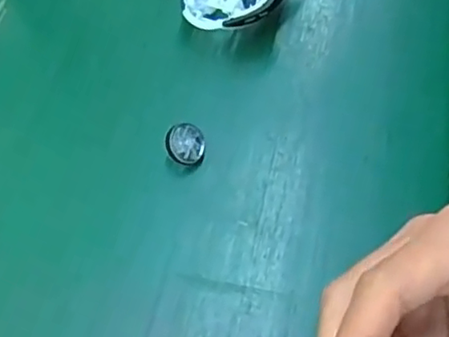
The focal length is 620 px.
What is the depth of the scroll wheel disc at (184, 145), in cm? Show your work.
Opposite edges: (185, 122), (185, 167)
True span ≈ 2.9 cm
Apparent span = 167 - 122 = 45 px
Depth = focal length · true span / apparent span = 620 · 2.9 / 45 = 40.0 cm
